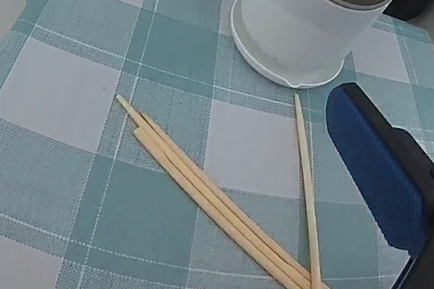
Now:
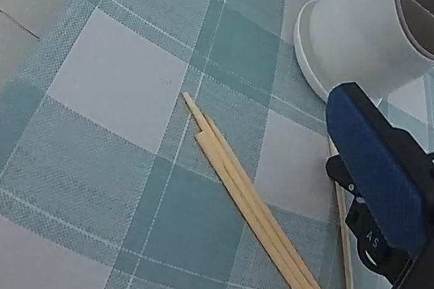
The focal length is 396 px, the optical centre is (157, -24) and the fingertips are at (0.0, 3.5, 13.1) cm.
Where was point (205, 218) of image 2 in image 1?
[153, 207]
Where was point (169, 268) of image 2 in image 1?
[122, 256]
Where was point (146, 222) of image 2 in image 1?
[92, 214]
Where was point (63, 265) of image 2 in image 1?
[17, 257]
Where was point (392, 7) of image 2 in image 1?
out of view
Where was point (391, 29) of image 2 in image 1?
out of view
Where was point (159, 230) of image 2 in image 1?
[107, 220]
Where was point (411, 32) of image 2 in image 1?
out of view
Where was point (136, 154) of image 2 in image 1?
[76, 154]
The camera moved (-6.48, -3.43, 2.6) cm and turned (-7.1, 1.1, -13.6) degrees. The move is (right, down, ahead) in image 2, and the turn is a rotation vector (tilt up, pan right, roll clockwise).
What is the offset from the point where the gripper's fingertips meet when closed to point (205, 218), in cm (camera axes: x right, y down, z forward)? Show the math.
Match in image 1: (153, 207)
Lens distortion: too large to triangulate
Estimated depth ≈ 20.1 cm
Right of the camera ≈ 2.8 cm
Down from the camera ≈ 14.3 cm
From the fingertips = (right, down, depth) − fingertips = (2.8, 14.3, 20.1) − (0.0, 3.5, 13.1) = (2.8, 10.8, 7.0) cm
Between the fingers? no
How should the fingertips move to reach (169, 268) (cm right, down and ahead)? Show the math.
Match in image 1: (122, 256)
Lens distortion: too large to triangulate
Estimated depth ≈ 17.5 cm
Right of the camera ≈ 0.7 cm
Down from the camera ≈ 16.1 cm
From the fingertips = (right, down, depth) − fingertips = (0.7, 16.1, 17.5) − (0.0, 3.5, 13.1) = (0.7, 12.6, 4.4) cm
Between the fingers? no
